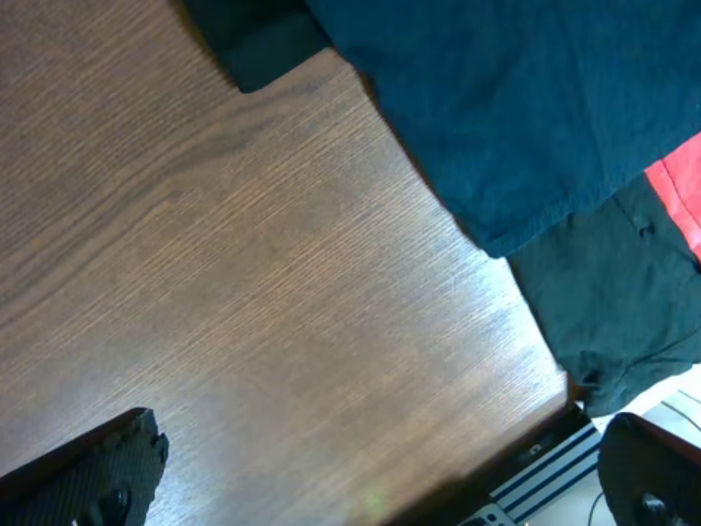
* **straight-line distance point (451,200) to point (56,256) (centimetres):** 22.4
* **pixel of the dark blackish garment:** (618,322)
